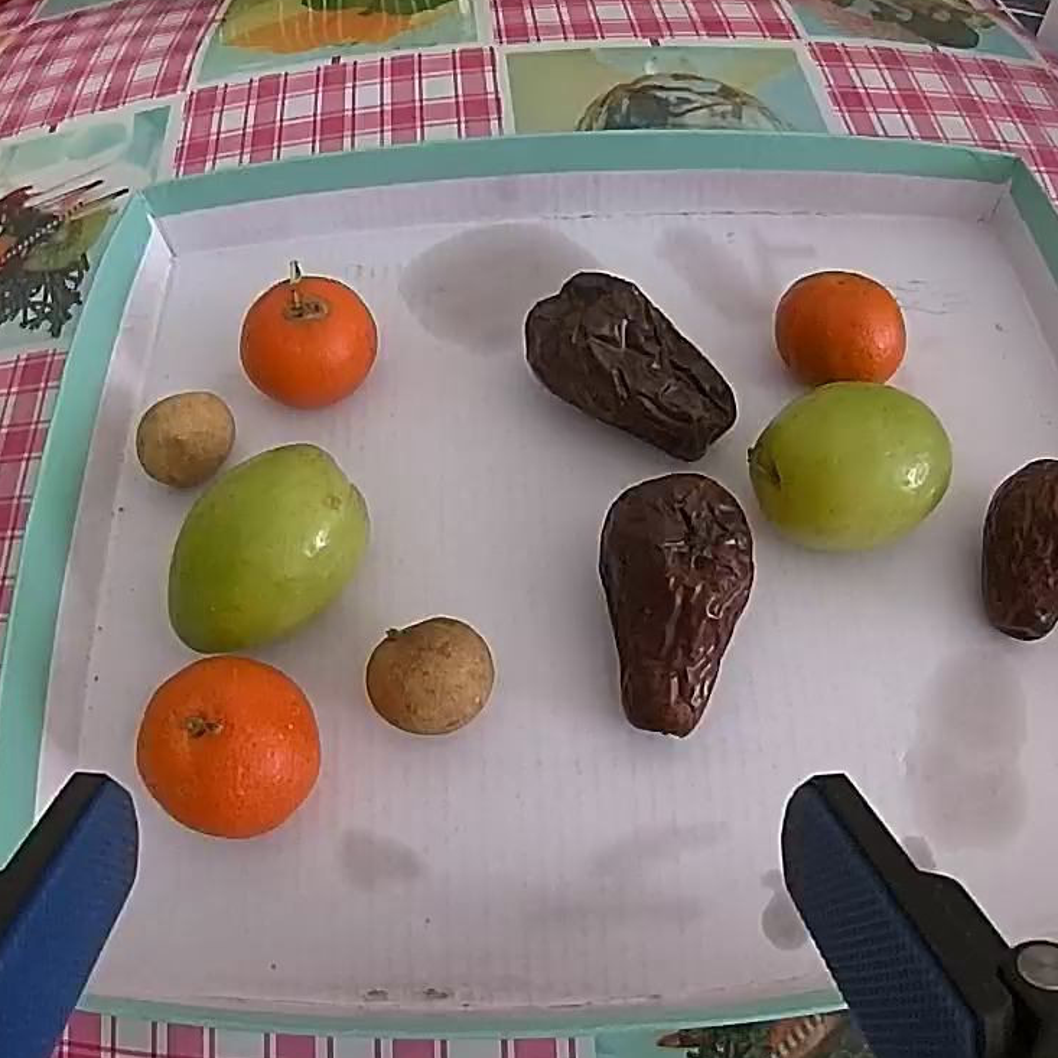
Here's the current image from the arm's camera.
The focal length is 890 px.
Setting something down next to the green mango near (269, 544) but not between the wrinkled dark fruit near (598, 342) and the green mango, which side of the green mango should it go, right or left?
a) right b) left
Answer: b
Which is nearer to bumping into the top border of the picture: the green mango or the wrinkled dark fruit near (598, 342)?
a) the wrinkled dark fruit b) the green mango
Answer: a
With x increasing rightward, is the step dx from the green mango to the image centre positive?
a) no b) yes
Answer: b
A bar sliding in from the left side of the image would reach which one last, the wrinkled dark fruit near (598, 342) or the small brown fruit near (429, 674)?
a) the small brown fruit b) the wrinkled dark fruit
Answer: b
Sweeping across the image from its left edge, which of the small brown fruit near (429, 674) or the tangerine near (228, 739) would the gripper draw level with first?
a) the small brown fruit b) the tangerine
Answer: b
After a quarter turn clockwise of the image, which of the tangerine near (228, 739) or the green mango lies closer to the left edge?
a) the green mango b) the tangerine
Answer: b
